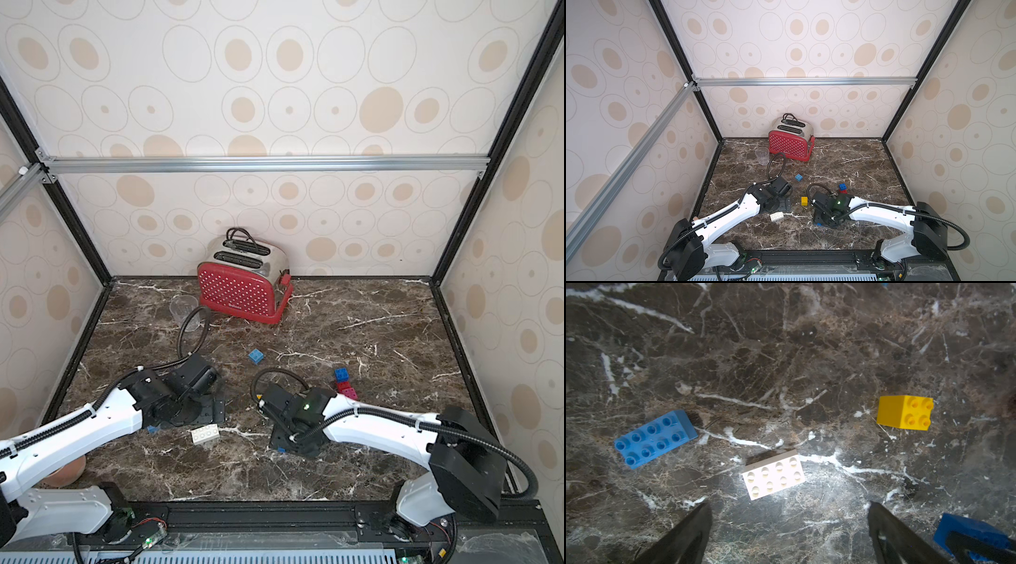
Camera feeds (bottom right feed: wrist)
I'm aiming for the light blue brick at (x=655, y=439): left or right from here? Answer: left
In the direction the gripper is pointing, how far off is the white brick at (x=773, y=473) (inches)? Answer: 2.7 inches
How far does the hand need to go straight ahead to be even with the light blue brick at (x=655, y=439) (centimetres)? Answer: 7.1 centimetres
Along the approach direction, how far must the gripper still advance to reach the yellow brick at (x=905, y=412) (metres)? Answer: 0.083 metres
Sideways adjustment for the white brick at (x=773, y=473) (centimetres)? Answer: left 1.7 centimetres
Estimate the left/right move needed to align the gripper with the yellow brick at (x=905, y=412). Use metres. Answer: right 0.116 metres
